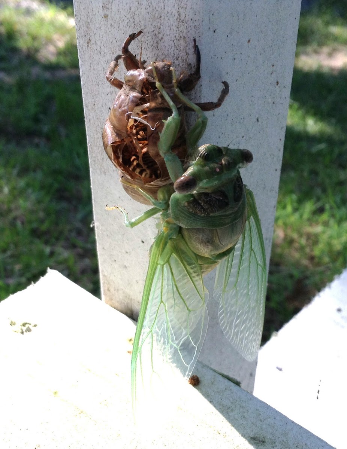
Query: Give the depth of the brown cicada exoskeleton at column 145, row 121 relative to the camera. Roughly is fine.
Result: around 6 inches
Query: How far is the spot at column 135, row 163 from where the picture was taken? Roughly is fine.
Result: around 6 inches
Query: camera to the spot at column 162, row 254 distance pls
Roughly is fine.
Result: around 6 inches
